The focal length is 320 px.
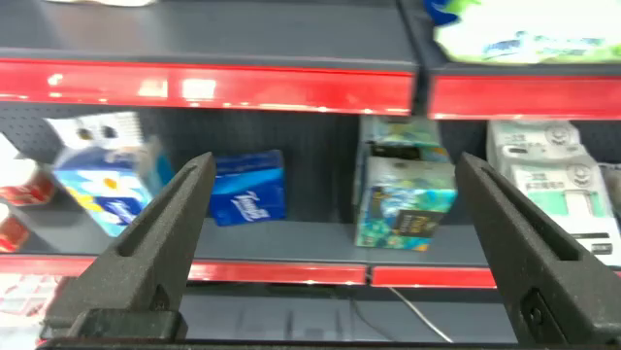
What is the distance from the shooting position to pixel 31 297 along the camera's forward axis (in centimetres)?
101.0

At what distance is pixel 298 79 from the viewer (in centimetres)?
30.9

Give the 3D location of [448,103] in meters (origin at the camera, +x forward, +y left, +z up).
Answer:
(0.318, -0.137, 0.071)

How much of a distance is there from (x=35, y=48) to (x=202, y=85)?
0.575 ft

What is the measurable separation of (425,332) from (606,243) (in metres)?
0.501

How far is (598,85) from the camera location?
314mm

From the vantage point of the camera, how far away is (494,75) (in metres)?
0.308

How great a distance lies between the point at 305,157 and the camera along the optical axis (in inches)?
32.29

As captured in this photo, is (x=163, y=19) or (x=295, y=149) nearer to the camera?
(x=163, y=19)

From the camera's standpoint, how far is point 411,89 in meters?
0.312

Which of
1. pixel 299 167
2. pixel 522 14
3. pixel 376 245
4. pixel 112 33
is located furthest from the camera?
pixel 299 167

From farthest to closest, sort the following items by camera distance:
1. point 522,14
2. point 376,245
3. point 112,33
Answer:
point 376,245
point 112,33
point 522,14

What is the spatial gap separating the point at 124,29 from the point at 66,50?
64 mm

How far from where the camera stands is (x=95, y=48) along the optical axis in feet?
1.063

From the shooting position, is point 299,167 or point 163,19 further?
point 299,167

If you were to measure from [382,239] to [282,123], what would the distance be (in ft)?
1.139

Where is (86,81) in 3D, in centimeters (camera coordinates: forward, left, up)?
(31.7, 22.1, 9.3)

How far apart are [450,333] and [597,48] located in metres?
0.883

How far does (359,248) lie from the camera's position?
0.665m

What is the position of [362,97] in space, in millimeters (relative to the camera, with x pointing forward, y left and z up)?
(314, -51, 76)

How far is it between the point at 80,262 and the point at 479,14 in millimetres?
786

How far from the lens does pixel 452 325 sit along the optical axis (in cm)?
95.2

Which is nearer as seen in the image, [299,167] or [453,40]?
[453,40]
